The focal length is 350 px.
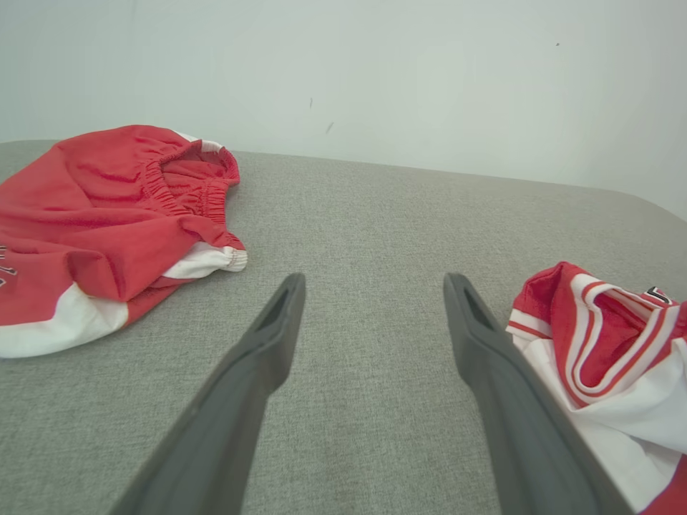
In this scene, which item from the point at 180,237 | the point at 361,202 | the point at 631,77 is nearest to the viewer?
the point at 180,237

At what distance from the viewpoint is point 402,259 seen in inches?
11.25

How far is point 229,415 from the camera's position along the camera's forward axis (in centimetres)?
6.4

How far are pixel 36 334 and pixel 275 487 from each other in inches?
5.53

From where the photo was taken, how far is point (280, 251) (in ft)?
0.891

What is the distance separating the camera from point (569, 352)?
0.184m

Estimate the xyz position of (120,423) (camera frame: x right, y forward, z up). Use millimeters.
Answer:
(-107, 167, -80)

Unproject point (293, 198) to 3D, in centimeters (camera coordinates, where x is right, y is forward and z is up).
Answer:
(-4.6, 33.8, 5.6)

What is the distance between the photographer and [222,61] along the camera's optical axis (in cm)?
48.6

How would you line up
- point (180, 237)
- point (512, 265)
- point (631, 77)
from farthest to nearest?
point (631, 77) → point (512, 265) → point (180, 237)

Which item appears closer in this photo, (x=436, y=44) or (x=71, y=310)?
(x=71, y=310)

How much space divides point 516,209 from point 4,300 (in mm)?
453

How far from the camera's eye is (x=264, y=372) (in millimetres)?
78

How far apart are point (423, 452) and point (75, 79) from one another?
1.941 feet

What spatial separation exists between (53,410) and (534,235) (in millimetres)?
405

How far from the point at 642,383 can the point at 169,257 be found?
0.273m

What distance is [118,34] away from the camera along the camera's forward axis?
0.450m

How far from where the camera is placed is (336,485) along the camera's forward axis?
6.36 inches

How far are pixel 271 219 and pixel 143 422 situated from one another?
180mm

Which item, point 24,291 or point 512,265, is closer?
point 24,291

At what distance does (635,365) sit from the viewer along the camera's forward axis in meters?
0.170

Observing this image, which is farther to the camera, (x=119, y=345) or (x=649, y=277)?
(x=649, y=277)

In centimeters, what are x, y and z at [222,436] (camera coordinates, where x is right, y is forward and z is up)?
(-2.1, 6.1, -3.2)
